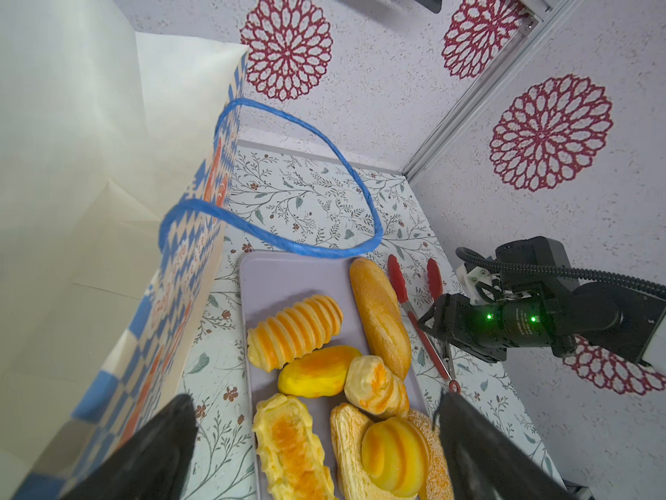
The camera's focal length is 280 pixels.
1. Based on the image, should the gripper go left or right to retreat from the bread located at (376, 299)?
left
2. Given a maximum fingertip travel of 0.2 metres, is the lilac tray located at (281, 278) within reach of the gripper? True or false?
false
